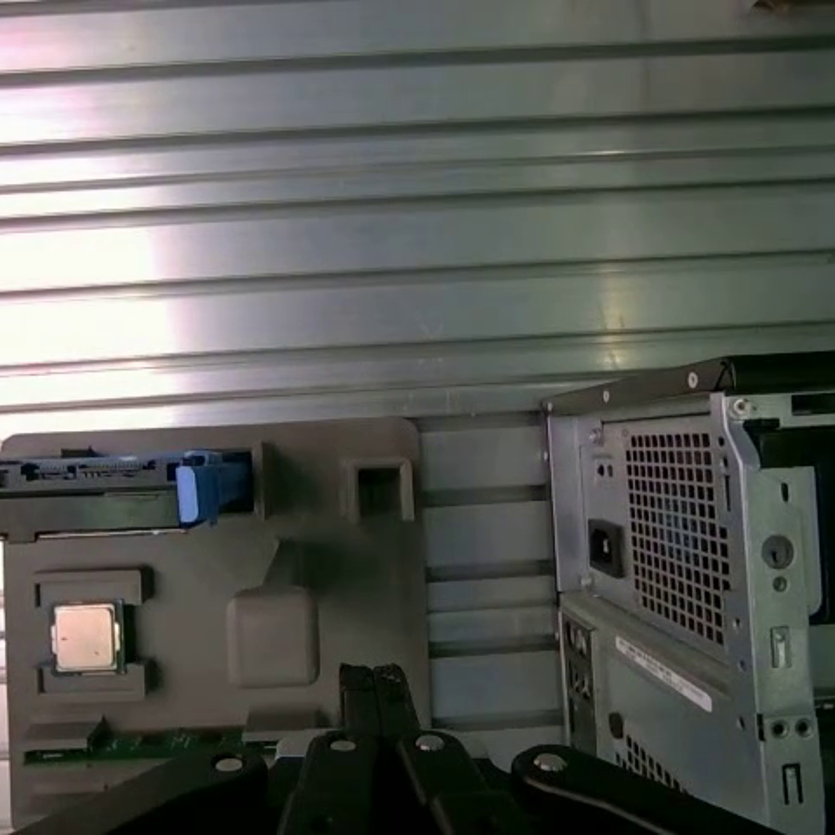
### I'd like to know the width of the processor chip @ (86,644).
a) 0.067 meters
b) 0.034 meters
b)

